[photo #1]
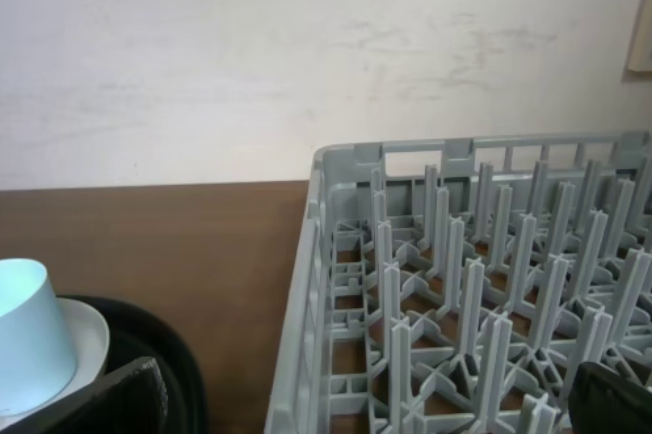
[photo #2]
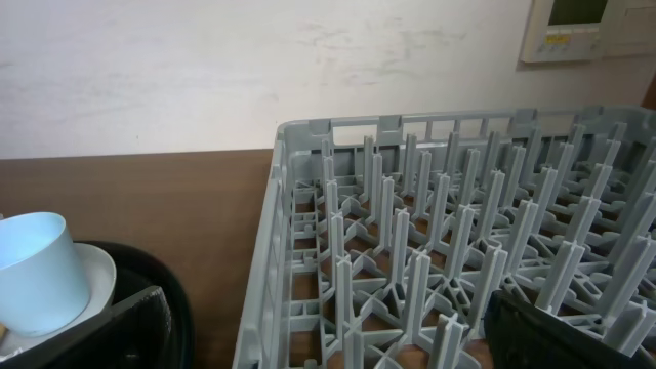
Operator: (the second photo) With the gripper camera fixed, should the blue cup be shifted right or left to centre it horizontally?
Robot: right
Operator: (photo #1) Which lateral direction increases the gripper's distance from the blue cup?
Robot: right
